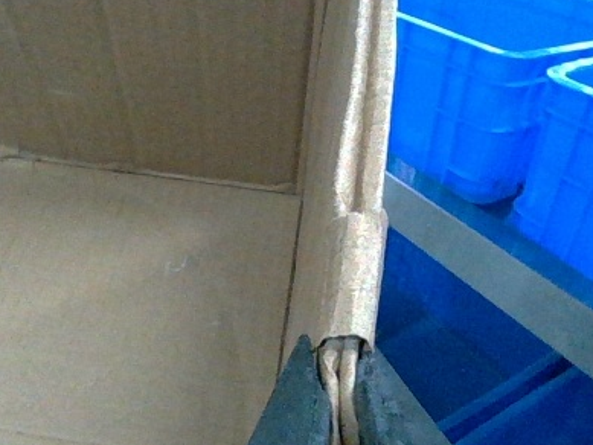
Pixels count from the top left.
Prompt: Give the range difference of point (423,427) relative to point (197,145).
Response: Around -23.5 cm.

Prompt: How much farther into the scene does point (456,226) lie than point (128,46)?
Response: Around 35.0 cm.

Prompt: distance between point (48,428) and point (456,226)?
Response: Around 45.1 cm.

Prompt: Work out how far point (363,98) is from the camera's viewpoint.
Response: Around 13.9 cm.

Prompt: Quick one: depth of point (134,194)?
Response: Around 32.8 cm.

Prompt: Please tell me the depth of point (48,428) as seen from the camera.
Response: Around 25.2 cm.

